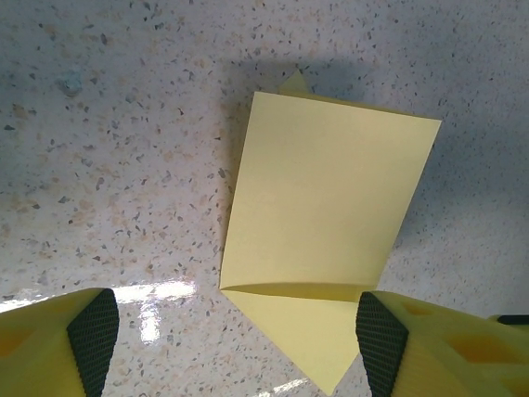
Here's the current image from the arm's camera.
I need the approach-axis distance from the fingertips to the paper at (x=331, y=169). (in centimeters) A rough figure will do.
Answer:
8 cm
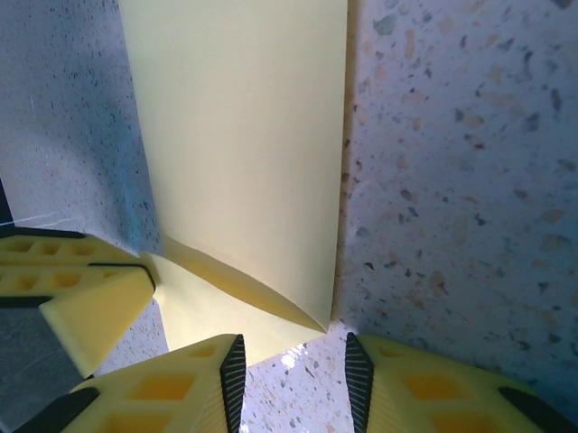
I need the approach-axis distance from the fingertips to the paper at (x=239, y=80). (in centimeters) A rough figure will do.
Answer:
4 cm
